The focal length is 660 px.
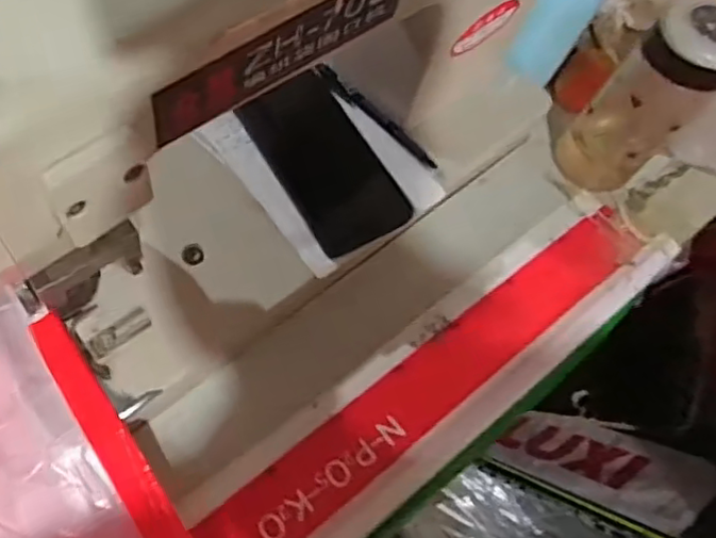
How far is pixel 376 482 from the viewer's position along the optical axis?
0.497m

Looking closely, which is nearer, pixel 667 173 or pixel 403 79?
pixel 403 79

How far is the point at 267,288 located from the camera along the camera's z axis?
1.587 feet

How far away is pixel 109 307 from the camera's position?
1.482ft

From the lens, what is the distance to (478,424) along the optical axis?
0.523 metres

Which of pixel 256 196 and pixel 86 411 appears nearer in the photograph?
pixel 86 411

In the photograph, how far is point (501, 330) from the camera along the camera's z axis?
0.559m

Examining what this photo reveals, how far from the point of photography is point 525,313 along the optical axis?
567mm

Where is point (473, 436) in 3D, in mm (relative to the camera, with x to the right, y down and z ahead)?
(74, 117, 520)

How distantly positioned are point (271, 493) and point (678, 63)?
1.310 feet

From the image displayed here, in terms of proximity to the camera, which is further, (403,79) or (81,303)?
(403,79)

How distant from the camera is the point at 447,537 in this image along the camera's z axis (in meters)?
1.134

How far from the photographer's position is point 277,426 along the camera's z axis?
0.499 metres

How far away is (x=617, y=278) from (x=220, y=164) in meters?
0.329

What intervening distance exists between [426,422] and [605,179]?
0.262 m

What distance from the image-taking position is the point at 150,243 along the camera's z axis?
473 mm

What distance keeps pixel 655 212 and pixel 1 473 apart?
0.549 m

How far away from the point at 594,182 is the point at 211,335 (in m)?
0.352

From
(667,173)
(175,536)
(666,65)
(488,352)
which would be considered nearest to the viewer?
(175,536)

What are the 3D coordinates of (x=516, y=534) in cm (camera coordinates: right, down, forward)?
(22.3, 40.5, 115.5)

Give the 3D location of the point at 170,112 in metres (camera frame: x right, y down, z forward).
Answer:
(-0.093, -0.077, 0.310)

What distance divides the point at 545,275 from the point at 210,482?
311mm

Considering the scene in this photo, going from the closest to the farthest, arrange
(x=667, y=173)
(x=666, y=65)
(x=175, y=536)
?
(x=175, y=536) < (x=666, y=65) < (x=667, y=173)
